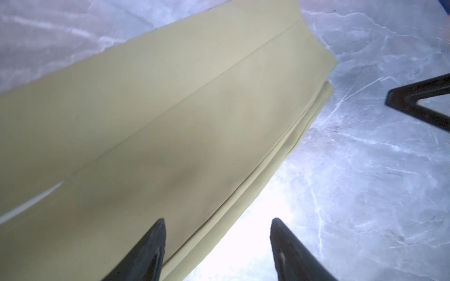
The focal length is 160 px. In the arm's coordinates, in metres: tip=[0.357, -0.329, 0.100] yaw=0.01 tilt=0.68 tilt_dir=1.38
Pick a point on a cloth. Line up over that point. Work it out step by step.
Cloth: at (170, 133)
Where the gripper would land: (206, 202)
Offset right in the image ≈ -0.041 m
Offset up in the image ≈ 0.070 m
Image right, in the arm's axes = (cos(yaw), sin(yaw)) = (cos(0.01), sin(0.01)) = (1.000, 0.010)
Image up, in the arm's axes = (-sin(yaw), cos(yaw)) = (-0.010, 1.000)
Move = offset right · image right + offset up · image up = -0.041 · (1.000, 0.010) + 0.070 · (-0.010, 1.000) = (-0.042, 0.070) m
Target = tip + move = (0.357, -0.329) + (-0.042, 0.070) = (0.315, -0.259) m
Distance to move = √((-0.042)² + 0.070²) = 0.082 m
Lined up before the move (within 0.02 m)? 0.082 ≥ 0.02, so no
